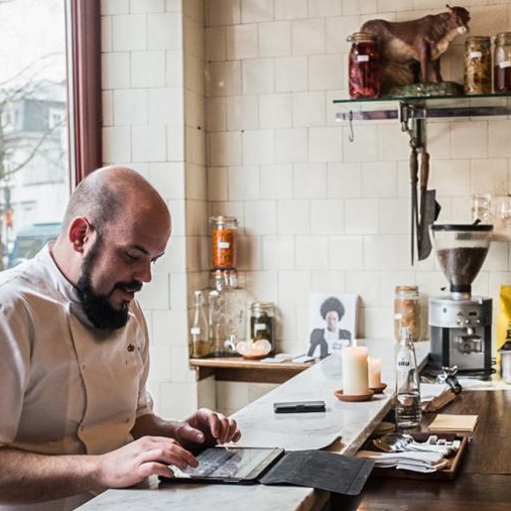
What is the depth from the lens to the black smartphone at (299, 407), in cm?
261.9
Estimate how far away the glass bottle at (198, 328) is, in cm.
427.0
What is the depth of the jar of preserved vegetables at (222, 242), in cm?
428.5
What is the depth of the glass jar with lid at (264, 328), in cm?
430.5
